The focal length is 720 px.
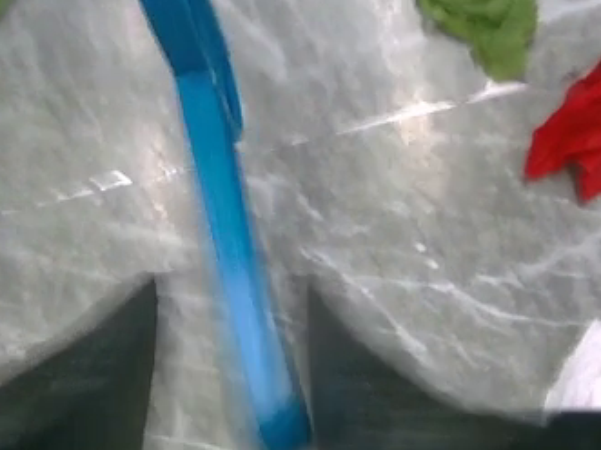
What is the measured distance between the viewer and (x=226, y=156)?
0.434 feet

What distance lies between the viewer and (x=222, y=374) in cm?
37.7

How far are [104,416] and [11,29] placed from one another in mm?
376

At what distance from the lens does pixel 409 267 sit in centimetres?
36.8

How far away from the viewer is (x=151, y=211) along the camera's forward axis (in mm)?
391

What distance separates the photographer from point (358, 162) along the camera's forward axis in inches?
14.82

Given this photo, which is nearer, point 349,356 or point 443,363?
point 349,356

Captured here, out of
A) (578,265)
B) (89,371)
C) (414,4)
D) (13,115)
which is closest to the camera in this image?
(89,371)

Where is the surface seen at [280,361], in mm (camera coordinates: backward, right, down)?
(-123, -4, 23)

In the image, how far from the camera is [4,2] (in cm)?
41.4

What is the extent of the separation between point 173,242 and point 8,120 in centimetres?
12.7

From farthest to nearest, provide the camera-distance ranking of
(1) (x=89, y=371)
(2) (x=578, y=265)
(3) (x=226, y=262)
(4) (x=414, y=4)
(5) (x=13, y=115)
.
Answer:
1. (5) (x=13, y=115)
2. (4) (x=414, y=4)
3. (2) (x=578, y=265)
4. (3) (x=226, y=262)
5. (1) (x=89, y=371)

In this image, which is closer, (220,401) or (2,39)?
(220,401)

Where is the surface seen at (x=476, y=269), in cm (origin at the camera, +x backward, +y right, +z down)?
(-36.3, 8.7, 2.2)

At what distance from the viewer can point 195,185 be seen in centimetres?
38.8

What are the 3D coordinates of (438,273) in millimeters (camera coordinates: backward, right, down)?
(-365, 69, 24)

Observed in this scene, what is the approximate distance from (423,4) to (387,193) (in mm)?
100

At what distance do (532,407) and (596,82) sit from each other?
15.9cm

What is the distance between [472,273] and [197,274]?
143 mm

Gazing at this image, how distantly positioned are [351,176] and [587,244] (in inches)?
4.71

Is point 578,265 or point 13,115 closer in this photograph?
point 578,265

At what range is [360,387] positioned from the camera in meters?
0.09

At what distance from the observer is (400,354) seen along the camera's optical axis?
364mm
